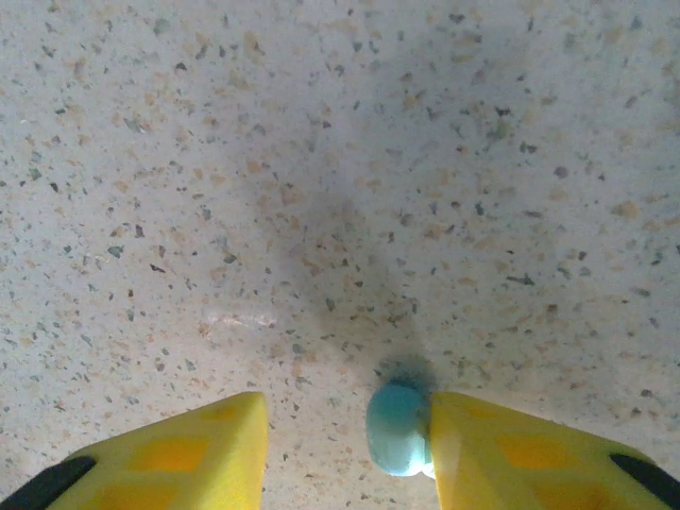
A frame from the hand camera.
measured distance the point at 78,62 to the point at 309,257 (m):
0.07
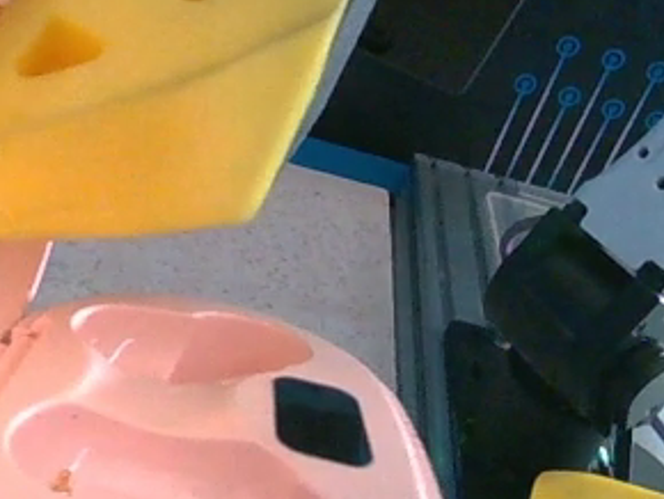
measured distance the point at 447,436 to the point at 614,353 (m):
0.14
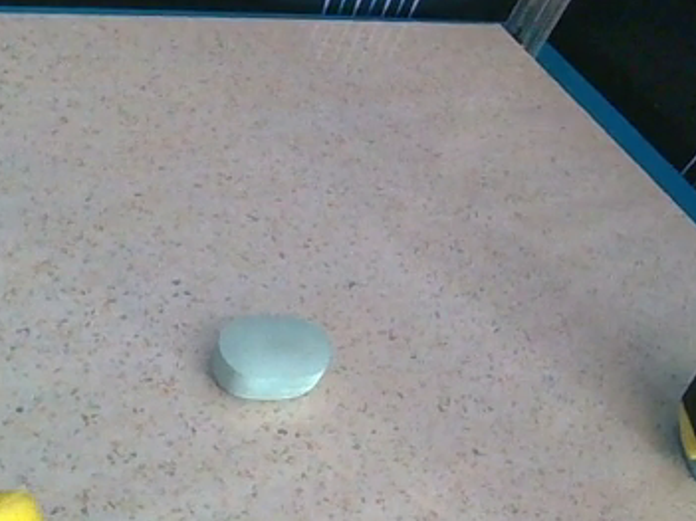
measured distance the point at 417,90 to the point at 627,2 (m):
0.29
